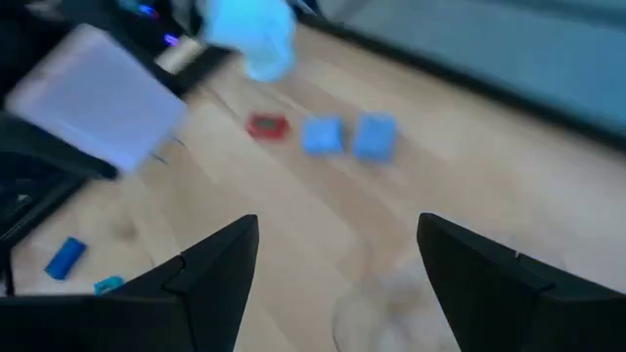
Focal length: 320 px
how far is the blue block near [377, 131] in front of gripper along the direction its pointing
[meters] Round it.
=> Approx. 0.31 meters.
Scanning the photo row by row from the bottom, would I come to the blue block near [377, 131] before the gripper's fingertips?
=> No.
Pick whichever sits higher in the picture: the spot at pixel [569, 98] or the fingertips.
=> The spot at pixel [569, 98].
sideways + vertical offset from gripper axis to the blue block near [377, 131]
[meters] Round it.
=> Right by 0.07 meters and down by 0.04 meters.
